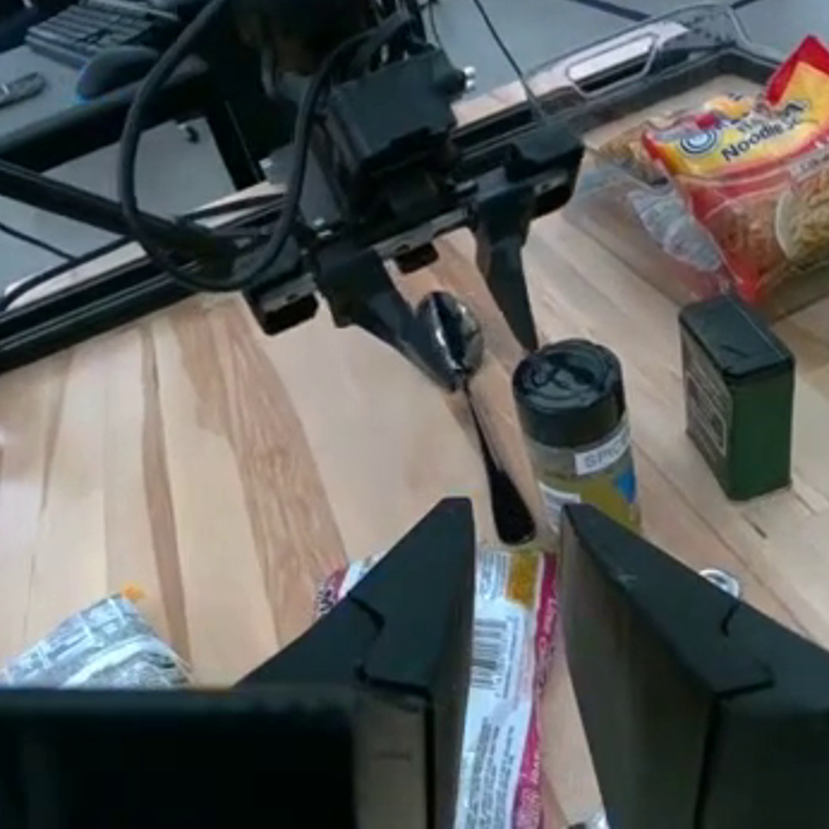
**Question:** Which side of the photo is the black lid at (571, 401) not on, left or right?
**Answer:** Left.

**Question:** To get the black lid more centred, should the arm rotate the camera a bit left?
**Answer:** No.

